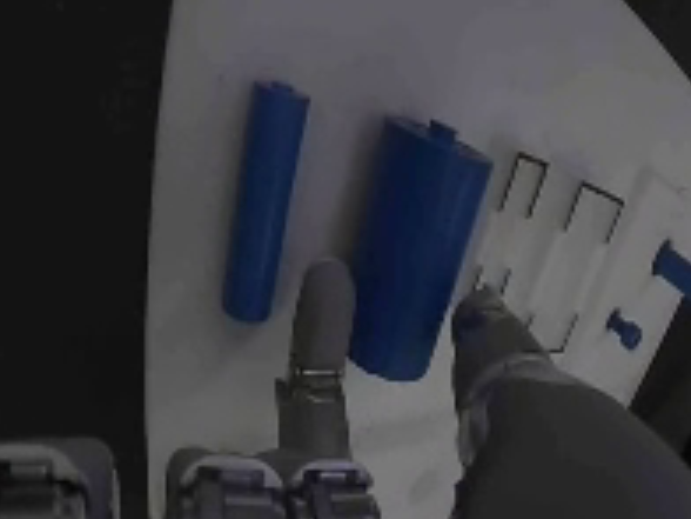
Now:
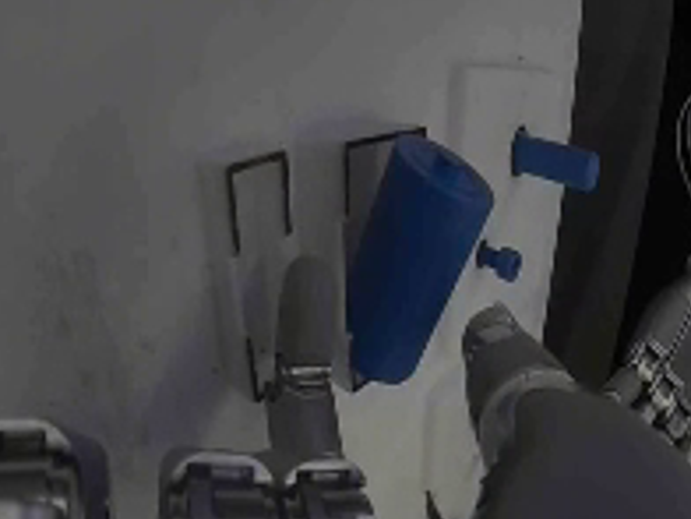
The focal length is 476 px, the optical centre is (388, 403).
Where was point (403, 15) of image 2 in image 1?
[623, 113]
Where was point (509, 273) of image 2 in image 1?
[629, 344]
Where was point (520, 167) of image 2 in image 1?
[658, 270]
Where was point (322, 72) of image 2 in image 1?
[568, 123]
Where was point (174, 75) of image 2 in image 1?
[495, 68]
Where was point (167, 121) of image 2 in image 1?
[481, 94]
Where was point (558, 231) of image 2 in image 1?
[661, 341]
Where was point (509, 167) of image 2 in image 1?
[651, 267]
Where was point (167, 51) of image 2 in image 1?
[497, 50]
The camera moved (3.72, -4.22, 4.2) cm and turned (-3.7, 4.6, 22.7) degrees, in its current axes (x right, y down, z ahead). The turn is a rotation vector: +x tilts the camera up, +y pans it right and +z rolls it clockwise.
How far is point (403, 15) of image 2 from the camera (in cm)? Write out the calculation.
In image 1: (623, 113)
Lens distortion: too large to triangulate
Estimated depth ≈ 14.8 cm
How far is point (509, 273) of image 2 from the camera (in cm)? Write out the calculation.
In image 1: (629, 344)
Lens distortion: too large to triangulate
Estimated depth ≈ 21.8 cm
